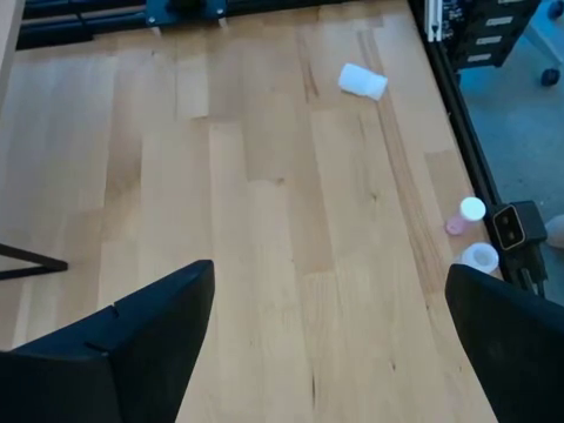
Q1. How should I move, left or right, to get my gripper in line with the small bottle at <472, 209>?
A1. right

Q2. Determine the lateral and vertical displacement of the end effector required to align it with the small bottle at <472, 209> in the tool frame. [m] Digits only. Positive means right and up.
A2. 0.175, -0.077

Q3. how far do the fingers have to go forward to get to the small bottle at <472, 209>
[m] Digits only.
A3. 0.284

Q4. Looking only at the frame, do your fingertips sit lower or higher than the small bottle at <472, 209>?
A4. lower

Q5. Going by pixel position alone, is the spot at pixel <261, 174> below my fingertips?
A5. no

